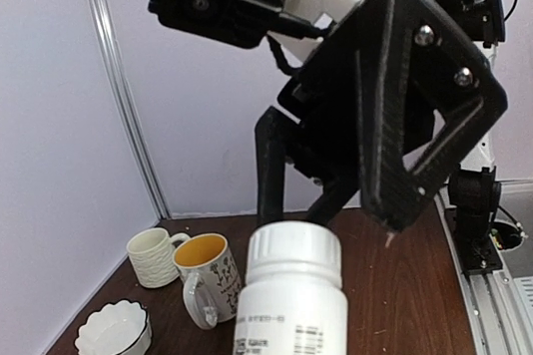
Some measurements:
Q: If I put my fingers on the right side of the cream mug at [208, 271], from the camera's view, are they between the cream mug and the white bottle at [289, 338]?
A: Yes
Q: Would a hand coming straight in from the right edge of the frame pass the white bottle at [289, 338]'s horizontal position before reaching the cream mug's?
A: Yes
